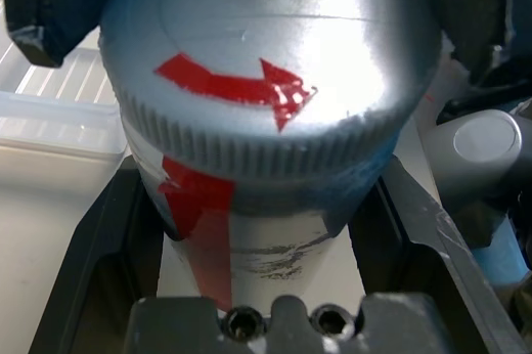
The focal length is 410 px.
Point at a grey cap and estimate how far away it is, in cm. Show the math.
Pixel: (270, 39)
Edge pixels: (100, 43), (439, 43)
Size in pixels = 439 - 100 = 339 px
Real size: about 5.5 cm
Depth = focal length * real size / size in pixels = 410 * 5.5 / 339 = 6.7 cm
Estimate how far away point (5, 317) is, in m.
0.190
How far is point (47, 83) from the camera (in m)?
0.285
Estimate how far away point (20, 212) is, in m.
0.223
